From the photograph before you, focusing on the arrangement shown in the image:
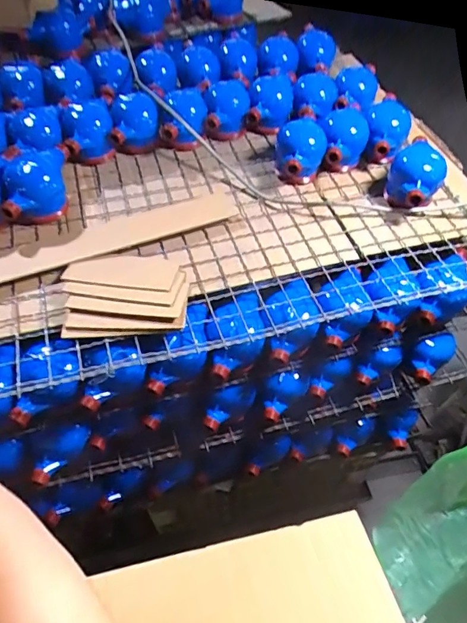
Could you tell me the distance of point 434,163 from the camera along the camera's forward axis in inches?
28.52

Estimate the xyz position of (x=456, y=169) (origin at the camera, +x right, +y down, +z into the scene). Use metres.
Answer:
(0.393, -0.250, 0.805)

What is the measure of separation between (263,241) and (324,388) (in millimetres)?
252

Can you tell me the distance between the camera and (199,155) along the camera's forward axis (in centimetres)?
85.5

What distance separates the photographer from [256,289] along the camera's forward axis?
66.9cm

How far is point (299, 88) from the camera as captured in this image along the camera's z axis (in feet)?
2.747

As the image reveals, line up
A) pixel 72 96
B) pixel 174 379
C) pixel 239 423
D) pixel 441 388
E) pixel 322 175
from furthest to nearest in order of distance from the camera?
pixel 441 388 → pixel 72 96 → pixel 322 175 → pixel 239 423 → pixel 174 379

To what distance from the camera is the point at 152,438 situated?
73.4 centimetres

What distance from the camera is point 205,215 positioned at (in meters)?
0.745

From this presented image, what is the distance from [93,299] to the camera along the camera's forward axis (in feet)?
2.041

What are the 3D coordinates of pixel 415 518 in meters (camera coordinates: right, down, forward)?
(0.196, 0.223, 0.492)

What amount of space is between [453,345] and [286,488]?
0.475m

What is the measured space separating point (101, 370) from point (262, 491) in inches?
22.60

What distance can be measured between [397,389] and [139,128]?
660mm

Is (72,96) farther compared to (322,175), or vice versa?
(72,96)

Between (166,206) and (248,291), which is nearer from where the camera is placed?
(248,291)

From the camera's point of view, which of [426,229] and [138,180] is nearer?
[426,229]

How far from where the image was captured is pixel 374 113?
784mm

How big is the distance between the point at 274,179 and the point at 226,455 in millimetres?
488

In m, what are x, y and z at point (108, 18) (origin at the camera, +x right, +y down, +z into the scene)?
(-0.294, -0.688, 1.073)

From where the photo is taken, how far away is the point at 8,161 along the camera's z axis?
28.72 inches

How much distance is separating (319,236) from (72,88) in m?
0.616

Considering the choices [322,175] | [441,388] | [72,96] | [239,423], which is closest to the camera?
[239,423]
